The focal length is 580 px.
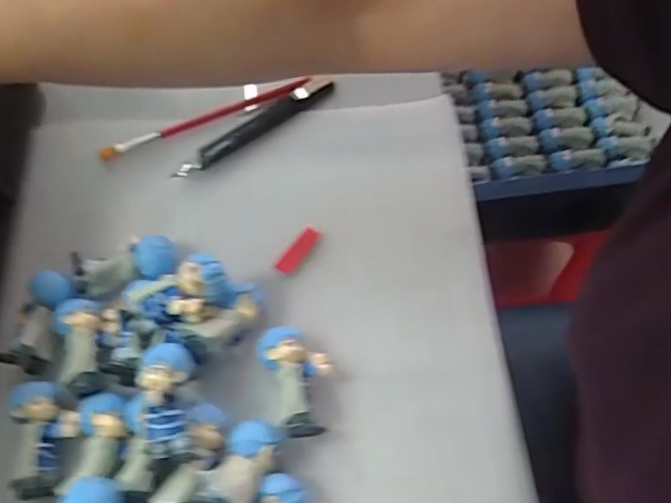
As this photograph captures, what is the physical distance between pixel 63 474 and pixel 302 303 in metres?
0.17

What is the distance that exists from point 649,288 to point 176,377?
225 millimetres

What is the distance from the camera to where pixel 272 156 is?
0.41 meters

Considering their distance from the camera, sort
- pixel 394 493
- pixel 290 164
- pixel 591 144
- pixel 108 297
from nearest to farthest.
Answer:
pixel 394 493 → pixel 108 297 → pixel 290 164 → pixel 591 144

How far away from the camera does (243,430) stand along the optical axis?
0.31 metres

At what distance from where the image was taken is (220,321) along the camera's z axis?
32.9 centimetres

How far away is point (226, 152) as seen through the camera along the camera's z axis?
16.12 inches

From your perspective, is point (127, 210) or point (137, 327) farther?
point (127, 210)

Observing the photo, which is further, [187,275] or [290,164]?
[290,164]

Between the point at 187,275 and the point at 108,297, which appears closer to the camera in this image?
the point at 187,275

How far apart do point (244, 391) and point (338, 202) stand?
0.14m

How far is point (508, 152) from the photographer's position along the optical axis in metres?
0.72

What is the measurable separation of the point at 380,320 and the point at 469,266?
0.216 ft

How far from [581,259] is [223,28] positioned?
0.73 meters

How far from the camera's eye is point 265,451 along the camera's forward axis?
30.6 cm

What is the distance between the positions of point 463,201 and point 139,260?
0.21 metres

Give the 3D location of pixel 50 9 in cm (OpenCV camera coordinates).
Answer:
(-13.3, -11.3, 26.5)

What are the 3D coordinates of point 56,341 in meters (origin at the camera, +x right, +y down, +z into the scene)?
(-0.167, 0.054, 0.340)

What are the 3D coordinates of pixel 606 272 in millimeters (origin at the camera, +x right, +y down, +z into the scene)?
(127, 10, 282)

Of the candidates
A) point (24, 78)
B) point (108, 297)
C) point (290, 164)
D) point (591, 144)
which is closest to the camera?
point (24, 78)

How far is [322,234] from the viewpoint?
1.269ft

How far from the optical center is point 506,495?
12.31 inches

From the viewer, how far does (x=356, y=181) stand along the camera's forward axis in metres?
0.41
